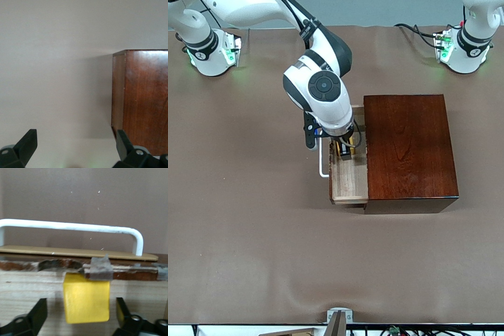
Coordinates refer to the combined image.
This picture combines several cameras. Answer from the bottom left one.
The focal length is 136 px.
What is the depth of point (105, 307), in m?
0.14
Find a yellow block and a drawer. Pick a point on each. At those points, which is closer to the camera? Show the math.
Yellow block: pixel (86, 298), depth: about 13.2 cm
Drawer: pixel (20, 287), depth: about 18.3 cm
Comparison: 13.2 < 18.3
Closer: yellow block
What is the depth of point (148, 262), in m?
0.15
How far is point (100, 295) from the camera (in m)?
0.13
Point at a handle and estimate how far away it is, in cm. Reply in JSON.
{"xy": [65, 225], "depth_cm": 14.1}
